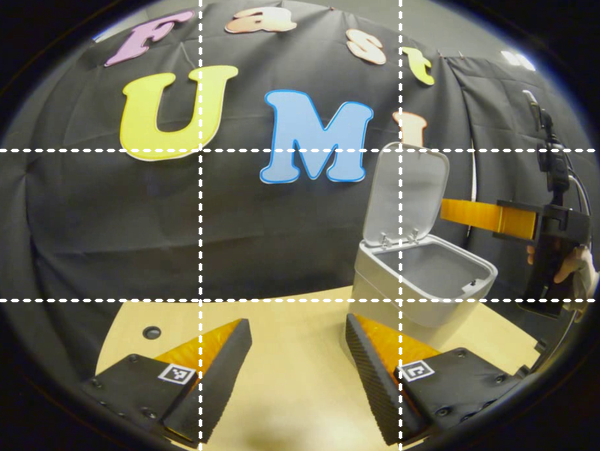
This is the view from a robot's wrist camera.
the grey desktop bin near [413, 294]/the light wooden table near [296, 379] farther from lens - The light wooden table.
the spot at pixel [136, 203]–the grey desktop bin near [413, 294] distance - 0.67 m.
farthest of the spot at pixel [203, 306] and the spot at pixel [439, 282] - The spot at pixel [203, 306].
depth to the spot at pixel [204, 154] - 0.50 m.
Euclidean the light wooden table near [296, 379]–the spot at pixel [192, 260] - 0.46 m.
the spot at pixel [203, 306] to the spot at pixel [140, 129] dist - 0.61 m.
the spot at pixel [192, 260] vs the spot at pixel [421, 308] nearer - The spot at pixel [421, 308].
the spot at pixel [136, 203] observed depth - 0.46 m.
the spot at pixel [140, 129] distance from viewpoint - 0.40 m.
